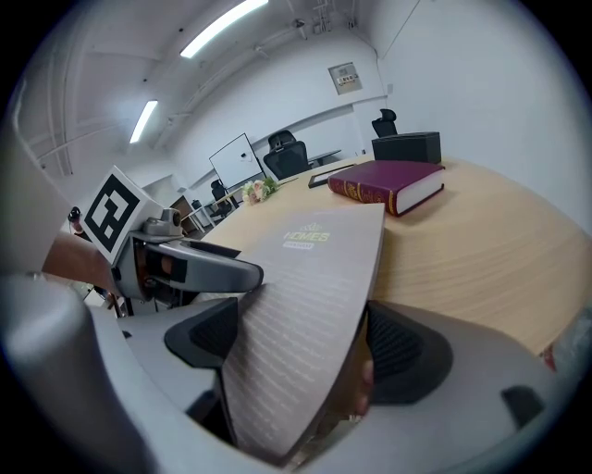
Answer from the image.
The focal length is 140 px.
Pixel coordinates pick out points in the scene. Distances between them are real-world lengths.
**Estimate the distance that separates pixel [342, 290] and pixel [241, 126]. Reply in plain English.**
It's about 347.1cm.

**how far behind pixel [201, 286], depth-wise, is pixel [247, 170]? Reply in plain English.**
It's 270.2cm farther away.

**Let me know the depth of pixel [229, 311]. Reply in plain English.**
7.1cm, roughly.

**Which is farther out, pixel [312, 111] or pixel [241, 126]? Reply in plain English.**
Pixel [241, 126] is deeper.

